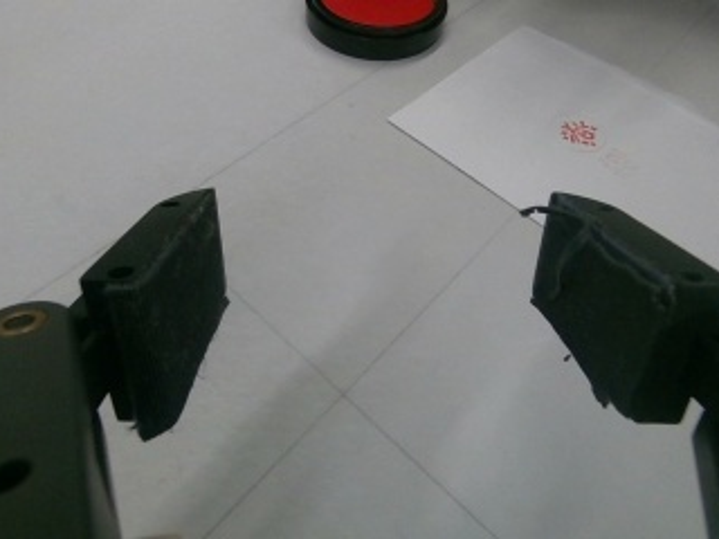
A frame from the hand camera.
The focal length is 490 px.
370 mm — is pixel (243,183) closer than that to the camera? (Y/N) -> Y.
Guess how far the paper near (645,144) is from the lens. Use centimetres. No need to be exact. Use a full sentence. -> The camera sees the paper near (645,144) at a depth of 21 cm.
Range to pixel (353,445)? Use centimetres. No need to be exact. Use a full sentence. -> The z-distance from the camera to pixel (353,445) is 13 cm.
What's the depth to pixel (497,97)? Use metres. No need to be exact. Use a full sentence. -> Pixel (497,97) sits 0.22 m from the camera.
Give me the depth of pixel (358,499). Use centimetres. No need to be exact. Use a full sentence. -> From the viewpoint of this photo, pixel (358,499) is 13 cm away.
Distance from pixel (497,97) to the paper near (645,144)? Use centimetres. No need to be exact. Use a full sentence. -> Measured point to point, the paper near (645,144) and pixel (497,97) are 7 cm apart.
